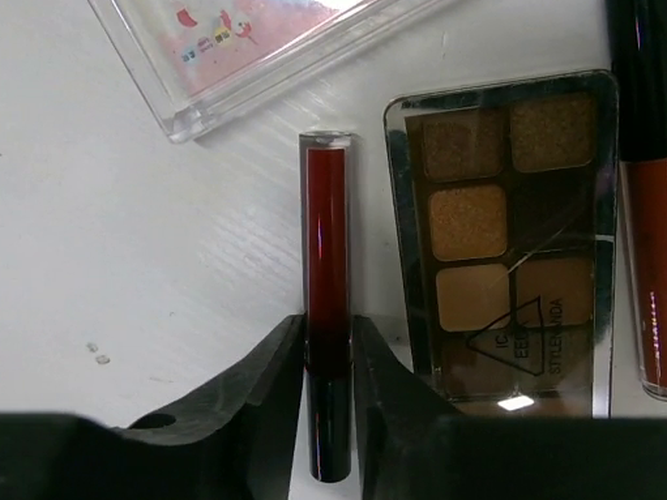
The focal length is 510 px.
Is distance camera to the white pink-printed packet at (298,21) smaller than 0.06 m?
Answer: no
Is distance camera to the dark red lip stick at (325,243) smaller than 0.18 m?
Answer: yes
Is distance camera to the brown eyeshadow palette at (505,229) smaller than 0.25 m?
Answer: yes
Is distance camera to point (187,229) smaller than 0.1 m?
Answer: no
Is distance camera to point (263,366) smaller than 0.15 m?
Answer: yes
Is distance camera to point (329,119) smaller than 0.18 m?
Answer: yes
